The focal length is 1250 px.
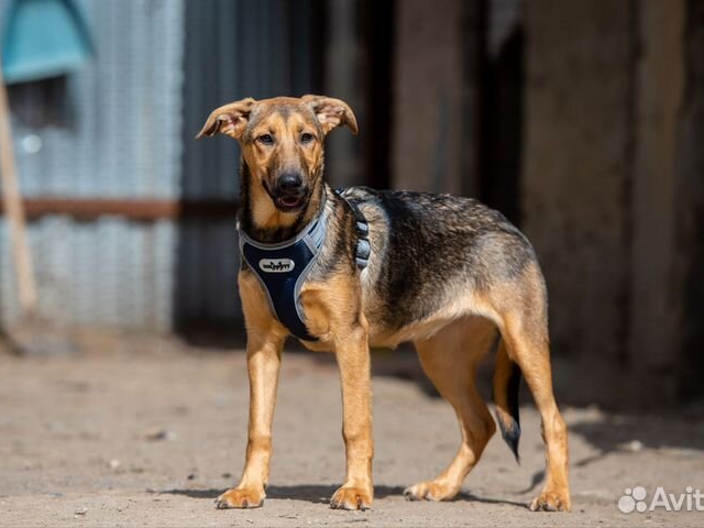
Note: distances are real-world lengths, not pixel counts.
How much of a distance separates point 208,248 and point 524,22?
157 inches

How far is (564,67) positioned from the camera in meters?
10.2

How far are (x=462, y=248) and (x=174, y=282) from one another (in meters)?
6.93

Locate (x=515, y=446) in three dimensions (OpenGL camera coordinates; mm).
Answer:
(812, -905, -6212)

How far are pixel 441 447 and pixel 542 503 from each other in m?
2.33

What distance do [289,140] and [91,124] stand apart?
300 inches

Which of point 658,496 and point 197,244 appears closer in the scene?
point 658,496

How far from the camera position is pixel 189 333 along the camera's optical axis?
12593 millimetres

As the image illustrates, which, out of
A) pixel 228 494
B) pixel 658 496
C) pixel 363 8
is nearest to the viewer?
pixel 228 494

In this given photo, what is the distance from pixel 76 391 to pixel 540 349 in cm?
502

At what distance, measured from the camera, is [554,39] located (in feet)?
33.8

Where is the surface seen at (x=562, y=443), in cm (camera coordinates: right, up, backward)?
(101, -86, -599)

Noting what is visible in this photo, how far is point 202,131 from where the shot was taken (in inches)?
214

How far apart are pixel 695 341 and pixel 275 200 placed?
16.4 feet

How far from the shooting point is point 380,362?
11019 mm

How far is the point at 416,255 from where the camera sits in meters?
5.93

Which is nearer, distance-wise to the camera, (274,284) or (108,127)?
(274,284)

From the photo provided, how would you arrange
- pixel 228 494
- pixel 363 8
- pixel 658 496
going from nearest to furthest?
pixel 228 494, pixel 658 496, pixel 363 8

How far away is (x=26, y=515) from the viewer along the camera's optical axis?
4975 mm

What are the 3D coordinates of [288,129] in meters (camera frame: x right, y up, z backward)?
(-0.27, 0.57, -5.26)

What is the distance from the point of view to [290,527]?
481 cm

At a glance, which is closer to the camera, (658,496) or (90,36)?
(658,496)

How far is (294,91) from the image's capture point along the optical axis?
12.7 metres
